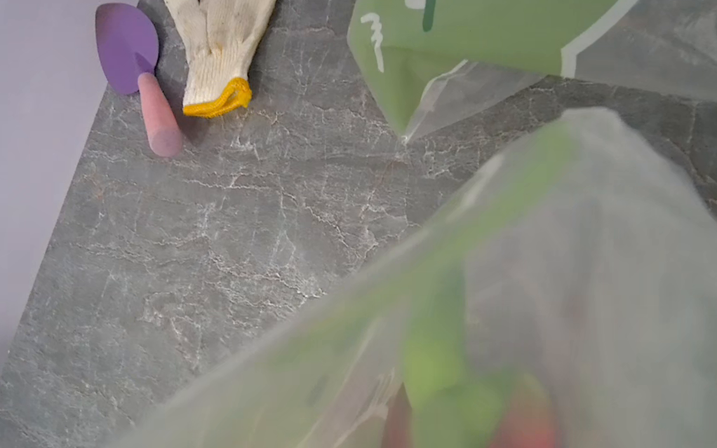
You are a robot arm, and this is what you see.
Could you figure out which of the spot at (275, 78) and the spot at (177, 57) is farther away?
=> spot at (177, 57)
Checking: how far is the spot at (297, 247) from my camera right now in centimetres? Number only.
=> 33
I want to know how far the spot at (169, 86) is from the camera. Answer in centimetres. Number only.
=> 44
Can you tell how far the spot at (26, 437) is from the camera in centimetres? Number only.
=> 44
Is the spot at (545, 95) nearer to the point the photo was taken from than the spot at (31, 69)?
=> Yes
